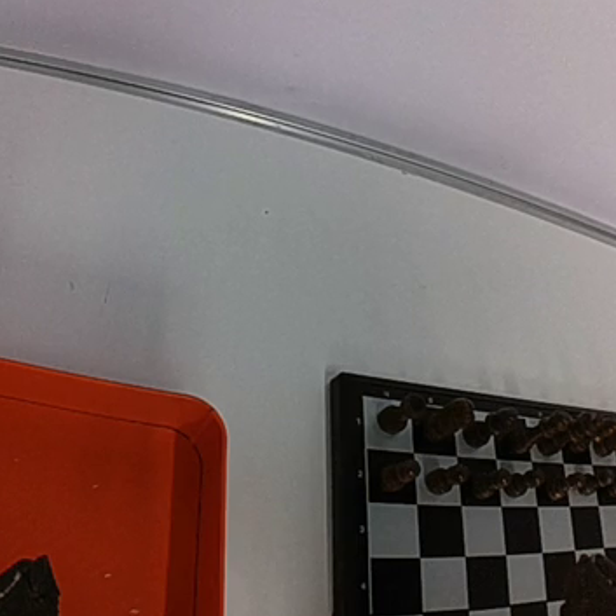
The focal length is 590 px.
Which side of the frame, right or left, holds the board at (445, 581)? Right.
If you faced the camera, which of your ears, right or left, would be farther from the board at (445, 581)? Right.
